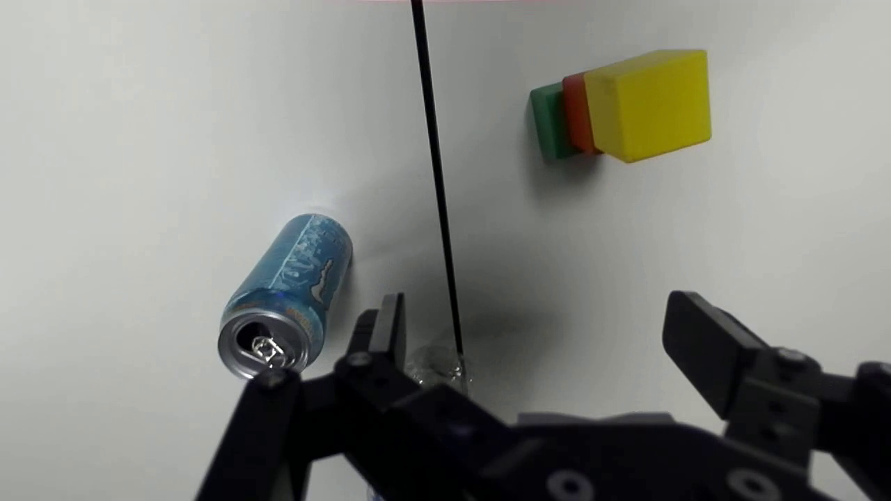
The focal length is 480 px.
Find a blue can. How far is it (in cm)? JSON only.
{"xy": [289, 291], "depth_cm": 29.7}
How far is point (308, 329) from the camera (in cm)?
29.1
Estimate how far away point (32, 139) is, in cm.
39.3
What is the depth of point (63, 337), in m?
0.47
